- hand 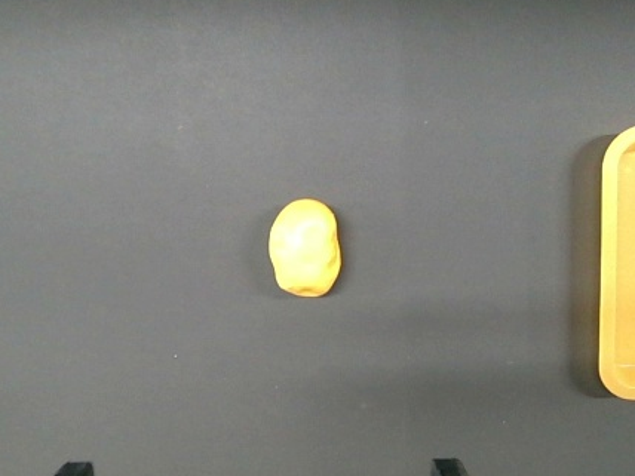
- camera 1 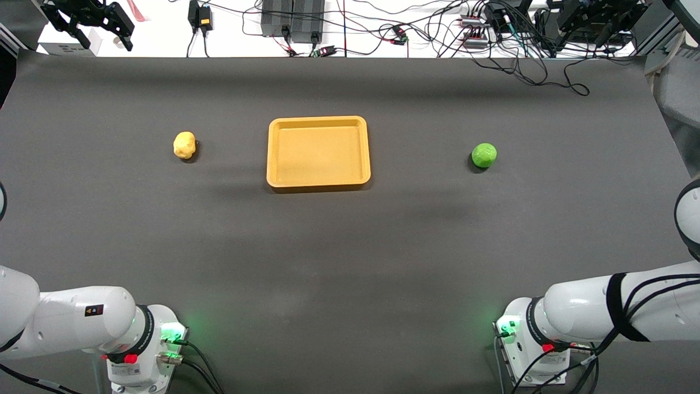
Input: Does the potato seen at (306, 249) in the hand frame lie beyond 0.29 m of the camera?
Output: Yes
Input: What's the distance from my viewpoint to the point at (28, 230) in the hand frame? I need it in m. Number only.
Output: 0.583
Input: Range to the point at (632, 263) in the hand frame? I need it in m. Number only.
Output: 0.571
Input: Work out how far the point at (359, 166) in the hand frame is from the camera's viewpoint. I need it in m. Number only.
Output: 0.571
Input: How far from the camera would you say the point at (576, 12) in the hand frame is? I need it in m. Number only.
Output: 0.553
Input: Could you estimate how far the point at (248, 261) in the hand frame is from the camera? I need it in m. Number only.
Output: 0.583
